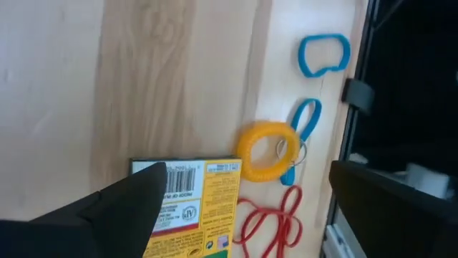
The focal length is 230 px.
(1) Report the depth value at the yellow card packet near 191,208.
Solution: ~0.14 m
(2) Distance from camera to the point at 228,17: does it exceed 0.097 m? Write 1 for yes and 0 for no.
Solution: 1
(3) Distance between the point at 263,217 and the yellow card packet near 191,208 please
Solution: ~0.08 m
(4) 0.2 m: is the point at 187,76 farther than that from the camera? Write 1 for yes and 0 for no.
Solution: 0
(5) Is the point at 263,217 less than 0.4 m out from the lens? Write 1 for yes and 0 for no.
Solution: 1
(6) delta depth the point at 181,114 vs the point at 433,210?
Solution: ~0.08 m
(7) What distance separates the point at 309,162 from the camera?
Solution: ~0.22 m
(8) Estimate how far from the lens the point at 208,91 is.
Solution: ~0.15 m
